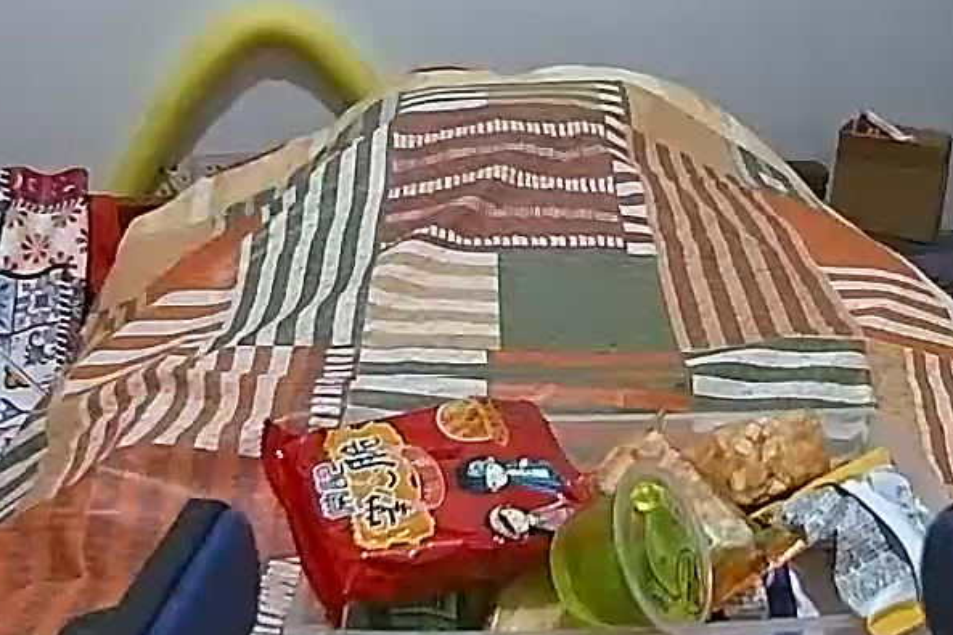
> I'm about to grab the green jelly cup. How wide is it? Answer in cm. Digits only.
5.0
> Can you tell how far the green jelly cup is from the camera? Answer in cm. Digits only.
30.6
